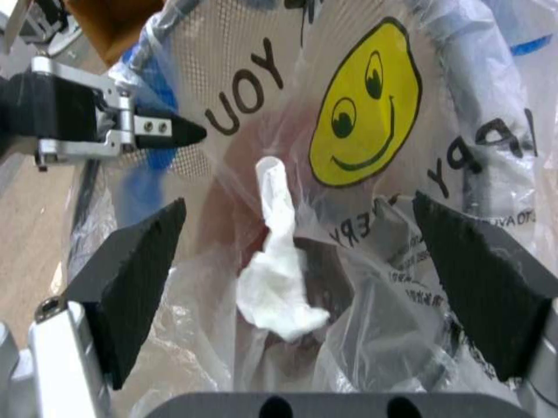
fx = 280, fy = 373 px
the point at column 21, row 327 or the point at column 129, row 60 nearer to camera
Answer:
The point at column 129, row 60.
the point at column 43, row 231 or the point at column 199, row 21 nearer to camera
Answer:
The point at column 199, row 21.
the point at column 134, row 90 or the point at column 115, row 51 nearer to camera
Answer:
The point at column 134, row 90.
Compute the depth of the point at column 46, row 33 in camera coordinates.
Answer:
196.4 centimetres.
